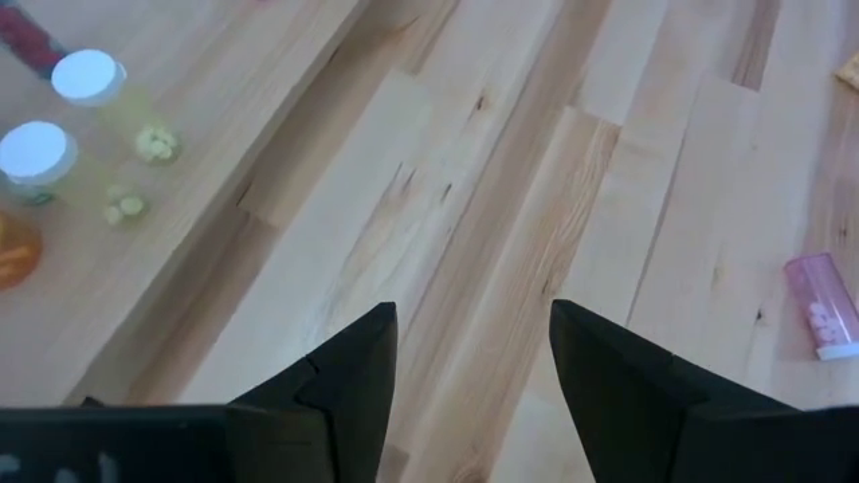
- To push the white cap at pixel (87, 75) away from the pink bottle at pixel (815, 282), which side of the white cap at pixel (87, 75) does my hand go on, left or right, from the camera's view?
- Right
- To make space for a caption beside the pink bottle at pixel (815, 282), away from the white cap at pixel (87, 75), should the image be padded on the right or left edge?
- Right
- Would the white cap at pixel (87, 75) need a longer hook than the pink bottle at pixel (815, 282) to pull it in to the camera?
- No
